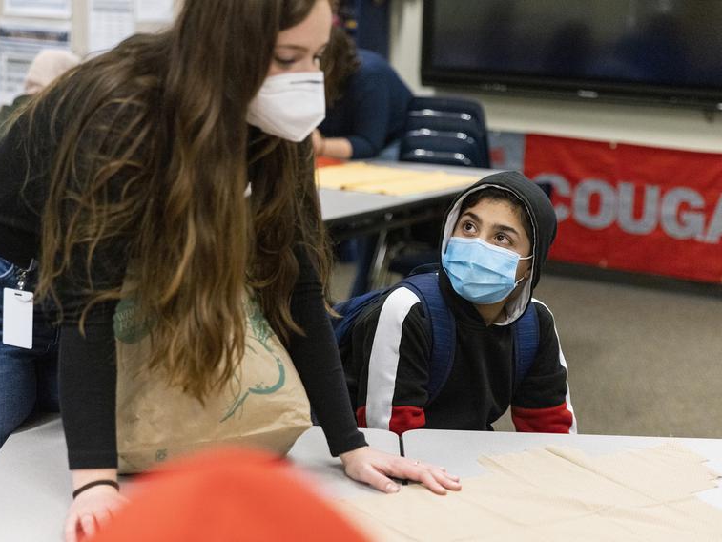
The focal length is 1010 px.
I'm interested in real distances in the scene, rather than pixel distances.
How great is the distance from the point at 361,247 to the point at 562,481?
10.5 ft

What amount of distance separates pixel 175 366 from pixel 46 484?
28 centimetres

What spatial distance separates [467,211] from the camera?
2.13m

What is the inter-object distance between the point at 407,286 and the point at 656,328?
10.6 ft

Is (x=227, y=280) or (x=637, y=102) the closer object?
(x=227, y=280)

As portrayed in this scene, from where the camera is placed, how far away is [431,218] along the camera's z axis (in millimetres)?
3912

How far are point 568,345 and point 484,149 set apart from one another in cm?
97

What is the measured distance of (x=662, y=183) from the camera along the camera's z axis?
18.6 feet

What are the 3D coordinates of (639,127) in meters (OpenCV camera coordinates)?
(1.55, -0.80, 5.68)

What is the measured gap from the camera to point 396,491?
1.40m

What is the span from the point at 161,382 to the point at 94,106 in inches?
14.4

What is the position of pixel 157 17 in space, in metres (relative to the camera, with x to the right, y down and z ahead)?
(-1.17, -1.46, 5.81)

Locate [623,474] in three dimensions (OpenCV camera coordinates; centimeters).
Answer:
(39, 30, 151)

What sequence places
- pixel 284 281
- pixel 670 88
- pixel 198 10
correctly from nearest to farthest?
pixel 198 10
pixel 284 281
pixel 670 88

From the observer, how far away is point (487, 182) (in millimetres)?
2090

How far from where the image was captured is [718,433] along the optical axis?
3644mm

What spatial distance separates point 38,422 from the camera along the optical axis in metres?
1.51

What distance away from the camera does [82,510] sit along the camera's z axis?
3.91 feet

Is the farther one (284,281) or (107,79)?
(284,281)

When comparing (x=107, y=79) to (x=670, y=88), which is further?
(x=670, y=88)

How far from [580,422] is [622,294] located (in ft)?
7.02

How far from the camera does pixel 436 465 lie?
1.50 m

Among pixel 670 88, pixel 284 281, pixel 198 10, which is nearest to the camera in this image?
pixel 198 10
